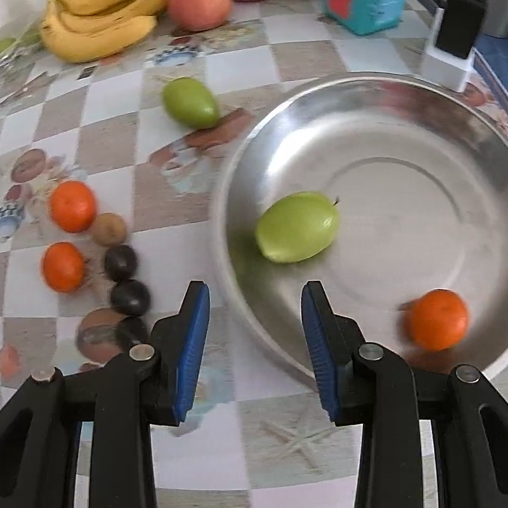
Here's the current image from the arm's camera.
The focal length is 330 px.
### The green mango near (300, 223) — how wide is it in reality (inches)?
2.1 inches

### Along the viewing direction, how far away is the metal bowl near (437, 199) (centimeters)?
22.0 centimeters

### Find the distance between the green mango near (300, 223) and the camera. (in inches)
7.6 inches

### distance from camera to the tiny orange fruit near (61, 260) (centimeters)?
20.1 centimeters

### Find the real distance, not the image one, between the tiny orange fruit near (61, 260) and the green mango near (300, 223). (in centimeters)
16.4 centimeters

